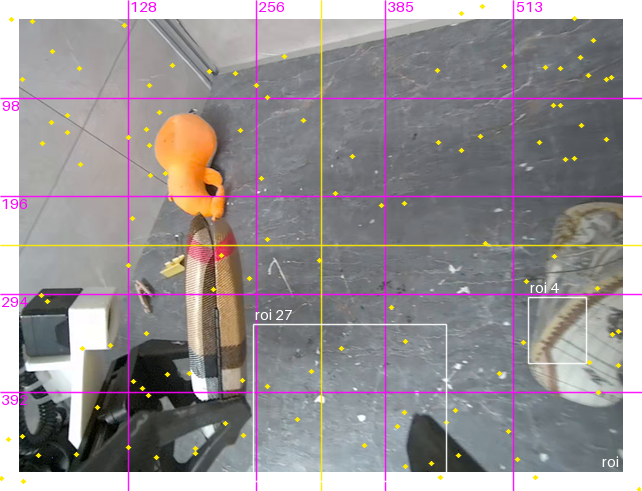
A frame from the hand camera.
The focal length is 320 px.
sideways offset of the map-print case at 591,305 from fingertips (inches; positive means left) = -9.5
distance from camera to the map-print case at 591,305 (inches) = 10.1
